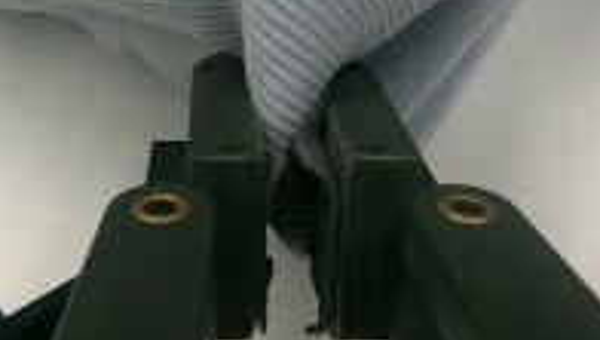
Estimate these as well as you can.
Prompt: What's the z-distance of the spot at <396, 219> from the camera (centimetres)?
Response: 8.3 centimetres

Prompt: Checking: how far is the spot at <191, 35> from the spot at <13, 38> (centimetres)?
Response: 5.8 centimetres

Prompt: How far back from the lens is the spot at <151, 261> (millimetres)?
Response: 67 millimetres

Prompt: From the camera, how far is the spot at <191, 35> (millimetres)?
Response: 106 millimetres

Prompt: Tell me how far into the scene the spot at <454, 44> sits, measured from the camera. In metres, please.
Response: 0.118 metres

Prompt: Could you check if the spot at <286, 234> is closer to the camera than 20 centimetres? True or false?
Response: true

